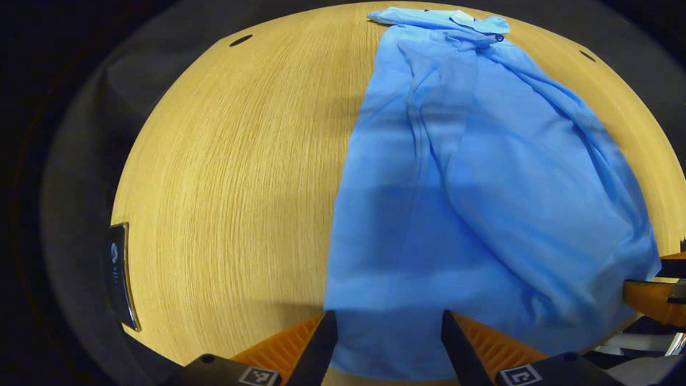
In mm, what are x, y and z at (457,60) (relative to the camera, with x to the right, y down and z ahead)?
(120, -184, 204)

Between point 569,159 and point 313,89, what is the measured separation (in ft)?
0.859

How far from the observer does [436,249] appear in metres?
0.140

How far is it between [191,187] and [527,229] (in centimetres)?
30.5

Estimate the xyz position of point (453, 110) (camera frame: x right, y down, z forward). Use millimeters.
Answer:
(90, -85, 172)

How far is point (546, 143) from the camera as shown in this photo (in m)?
0.142

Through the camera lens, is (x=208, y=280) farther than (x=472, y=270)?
Yes

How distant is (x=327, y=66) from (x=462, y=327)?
1.018 feet

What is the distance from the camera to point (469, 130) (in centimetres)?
16.2

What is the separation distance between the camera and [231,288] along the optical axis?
15.6 centimetres

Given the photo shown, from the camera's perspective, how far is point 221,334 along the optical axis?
144 millimetres

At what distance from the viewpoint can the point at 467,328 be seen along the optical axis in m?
0.094

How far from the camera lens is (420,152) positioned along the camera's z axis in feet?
0.535

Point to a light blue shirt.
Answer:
(475, 195)

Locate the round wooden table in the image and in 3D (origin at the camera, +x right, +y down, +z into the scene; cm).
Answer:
[230,187], at (-10.2, -0.8, 19.1)

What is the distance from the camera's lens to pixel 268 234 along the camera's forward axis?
0.166 m

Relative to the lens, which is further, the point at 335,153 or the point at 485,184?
the point at 335,153

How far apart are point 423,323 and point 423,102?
20.1cm
